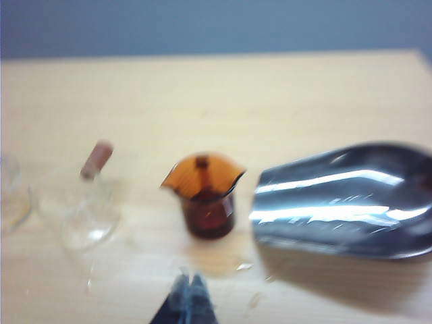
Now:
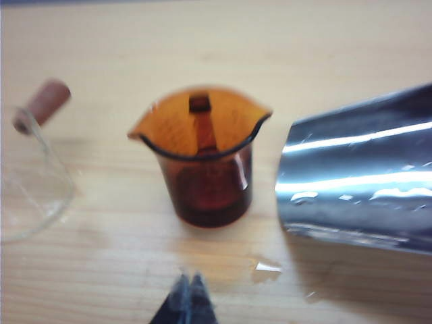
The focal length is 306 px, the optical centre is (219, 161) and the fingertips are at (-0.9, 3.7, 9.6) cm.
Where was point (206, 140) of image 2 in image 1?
[205, 187]
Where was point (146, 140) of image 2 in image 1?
[171, 188]
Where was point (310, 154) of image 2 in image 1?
[272, 193]
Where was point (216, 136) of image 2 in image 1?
[211, 182]
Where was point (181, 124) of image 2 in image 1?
[191, 177]
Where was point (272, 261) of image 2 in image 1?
[247, 259]
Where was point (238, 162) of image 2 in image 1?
[225, 200]
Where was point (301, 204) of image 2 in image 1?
[265, 225]
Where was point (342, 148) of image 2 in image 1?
[292, 190]
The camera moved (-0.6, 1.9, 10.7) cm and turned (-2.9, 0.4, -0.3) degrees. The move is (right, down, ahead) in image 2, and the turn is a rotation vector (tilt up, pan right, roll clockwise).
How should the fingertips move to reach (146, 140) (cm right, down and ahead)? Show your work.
In image 1: (171, 188)
Lens distortion: small
With the camera's turn undone = (171, 188) rotated by (2.9, -0.4, 0.3) degrees = (169, 172)
Disparity in y = 172 - 140 = 32 px
Pixels from centre = 172 - 161 = 11 px
Depth = (focal length · move down - pixels from centre · move ahead) / disparity = (306 · 1.9 - 11 · 10.7) / 32 = (581.4 - 117.7) / 32 = 463.7 / 32 = 14.5 cm
Right of the camera = (x - centre x) · depth / focal length = (146 - 219) · 14.5 / 306 = -3.5 cm
Down from the camera = (y - centre y) · depth / focal length = (140 - 161) · 14.5 / 306 = -1.0 cm
From the fingertips = (right, down, depth) - fingertips = (-3.5, -1.0, 14.5) - (-0.9, 3.7, 9.6) = (-2.6, -4.7, 4.9) cm
Between the fingers? no
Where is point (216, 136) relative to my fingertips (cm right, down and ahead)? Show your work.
In image 1: (211, 182)
Lens distortion: small
With the camera's turn undone = (211, 182) rotated by (2.9, -0.4, 0.3) degrees = (209, 166)
Disparity in y = 166 - 136 = 30 px
Pixels from centre = 166 - 161 = 5 px
Depth = (focal length · move down - pixels from centre · move ahead) / disparity = (306 · 1.9 - 5 · 10.7) / 30 = (581.4 - 53.5) / 30 = 527.9 / 30 = 17.6 cm
Right of the camera = (x - centre x) · depth / focal length = (216 - 219) · 17.6 / 306 = -0.2 cm
Down from the camera = (y - centre y) · depth / focal length = (136 - 161) · 17.6 / 306 = -1.4 cm
From the fingertips = (right, down, depth) - fingertips = (-0.2, -1.4, 17.6) - (-0.9, 3.7, 9.6) = (0.7, -5.1, 8.0) cm
Between the fingers? no
